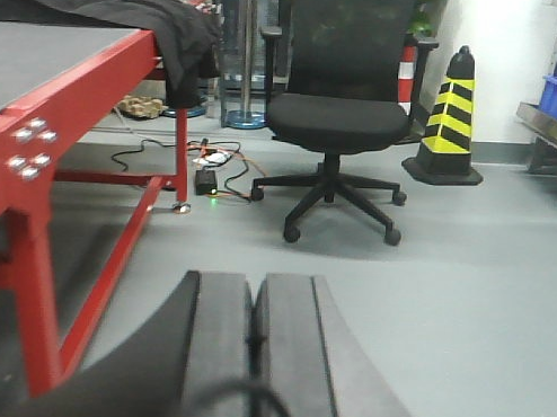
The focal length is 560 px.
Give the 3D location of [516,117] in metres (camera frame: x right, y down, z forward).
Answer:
(1.118, -0.430, 2.711)

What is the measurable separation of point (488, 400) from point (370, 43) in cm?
134.2

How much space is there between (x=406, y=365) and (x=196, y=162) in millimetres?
1467

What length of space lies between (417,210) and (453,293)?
0.614 metres

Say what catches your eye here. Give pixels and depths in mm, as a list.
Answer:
- red-framed table (29, 116): 693 mm

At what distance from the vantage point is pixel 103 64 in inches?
38.96

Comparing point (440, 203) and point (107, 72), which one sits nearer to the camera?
point (107, 72)

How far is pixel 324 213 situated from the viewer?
2.235 meters

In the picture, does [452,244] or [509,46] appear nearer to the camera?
[452,244]

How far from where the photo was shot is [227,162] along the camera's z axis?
2667mm

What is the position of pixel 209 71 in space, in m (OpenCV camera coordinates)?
(-0.226, -0.448, 1.797)

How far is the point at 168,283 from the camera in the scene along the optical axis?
170.0 centimetres

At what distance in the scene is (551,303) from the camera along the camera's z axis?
1780 mm

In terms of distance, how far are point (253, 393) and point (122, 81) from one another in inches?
43.74

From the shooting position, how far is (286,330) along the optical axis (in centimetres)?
9.9

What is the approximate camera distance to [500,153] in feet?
9.503

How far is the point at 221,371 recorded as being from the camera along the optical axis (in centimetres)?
8.7

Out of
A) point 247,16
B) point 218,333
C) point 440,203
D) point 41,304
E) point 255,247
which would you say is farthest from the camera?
point 247,16
